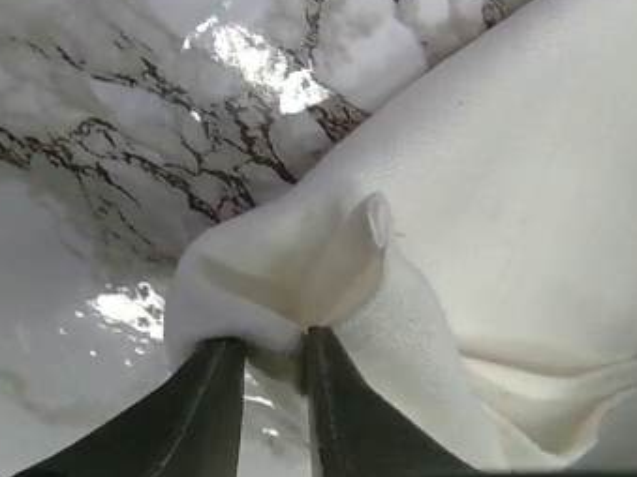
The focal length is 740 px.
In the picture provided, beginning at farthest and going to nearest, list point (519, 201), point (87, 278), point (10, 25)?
point (519, 201) → point (87, 278) → point (10, 25)

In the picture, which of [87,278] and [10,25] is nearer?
[10,25]

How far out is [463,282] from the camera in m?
0.192

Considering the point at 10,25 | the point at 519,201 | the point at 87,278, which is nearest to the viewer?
the point at 10,25

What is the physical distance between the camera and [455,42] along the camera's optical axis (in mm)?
171

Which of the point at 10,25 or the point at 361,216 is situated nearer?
the point at 10,25

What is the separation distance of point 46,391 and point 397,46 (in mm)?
110

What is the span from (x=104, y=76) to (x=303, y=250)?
55 mm

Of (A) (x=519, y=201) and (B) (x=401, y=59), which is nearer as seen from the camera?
(B) (x=401, y=59)

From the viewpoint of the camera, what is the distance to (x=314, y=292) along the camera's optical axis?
0.535 ft

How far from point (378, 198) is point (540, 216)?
5.3 cm

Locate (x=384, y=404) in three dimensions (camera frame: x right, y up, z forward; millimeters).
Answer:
(9, -23, 101)

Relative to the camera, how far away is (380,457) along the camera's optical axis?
0.271 feet

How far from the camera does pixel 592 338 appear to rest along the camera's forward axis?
218mm

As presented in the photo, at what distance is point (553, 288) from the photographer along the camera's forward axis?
0.204 metres

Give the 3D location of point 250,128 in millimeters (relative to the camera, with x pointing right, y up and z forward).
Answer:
(-15, 24, 159)

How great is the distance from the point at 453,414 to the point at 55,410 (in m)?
0.094

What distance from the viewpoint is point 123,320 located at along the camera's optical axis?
0.537 feet

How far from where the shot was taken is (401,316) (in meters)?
0.162

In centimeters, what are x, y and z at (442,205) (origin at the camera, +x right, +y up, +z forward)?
(3.0, 0.8, 17.7)

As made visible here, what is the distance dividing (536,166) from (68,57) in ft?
0.373

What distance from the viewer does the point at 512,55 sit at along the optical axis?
0.554ft

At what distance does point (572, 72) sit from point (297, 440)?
0.116 metres
